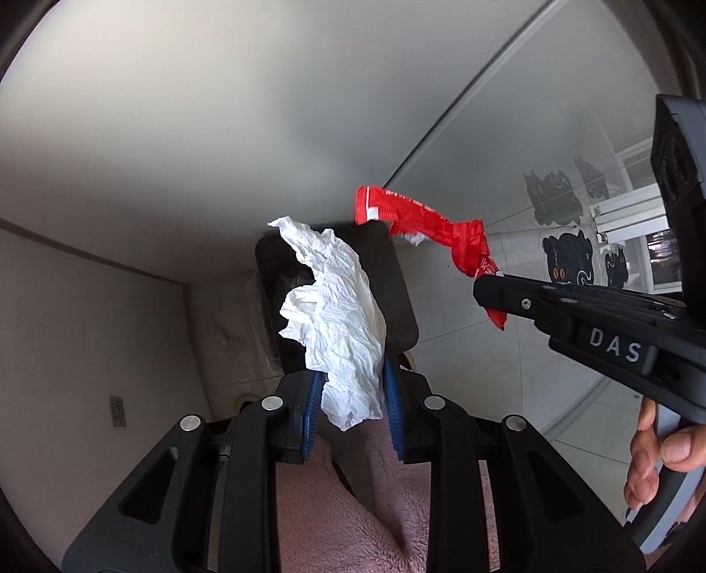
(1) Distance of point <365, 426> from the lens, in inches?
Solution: roughly 21.3 inches
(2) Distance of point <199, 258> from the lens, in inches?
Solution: roughly 15.5 inches
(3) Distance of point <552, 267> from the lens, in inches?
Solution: roughly 36.7 inches
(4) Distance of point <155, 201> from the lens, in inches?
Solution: roughly 7.0 inches
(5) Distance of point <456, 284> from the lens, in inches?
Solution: roughly 31.4 inches
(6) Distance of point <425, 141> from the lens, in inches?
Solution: roughly 7.5 inches
